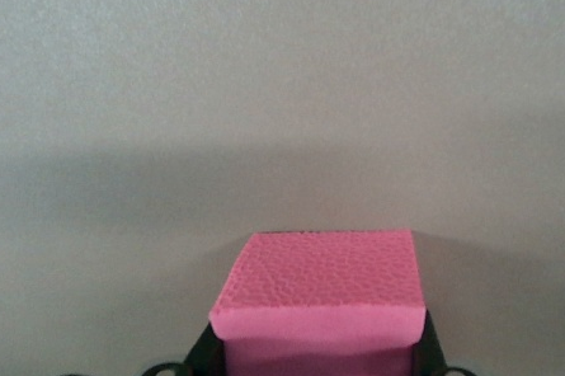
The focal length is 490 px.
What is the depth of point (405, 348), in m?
0.128
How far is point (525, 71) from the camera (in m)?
0.167
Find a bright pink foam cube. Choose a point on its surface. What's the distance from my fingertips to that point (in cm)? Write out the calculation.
Where the fingertips would meet: pixel (323, 347), depth ~ 16.4 cm
Bright pink foam cube: pixel (318, 314), depth ~ 12.6 cm
Ahead = object depth - fingertip depth = 12.6 - 16.4 = -3.8 cm
Right of the fingertips ~ 0.1 cm
Down from the fingertips ~ -2.3 cm
Straight-line distance = sqrt(ahead**2 + right**2 + down**2) = sqrt((-3.8)**2 + 0.1**2 + (-2.3)**2) = 4.4 cm
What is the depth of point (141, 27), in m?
0.176
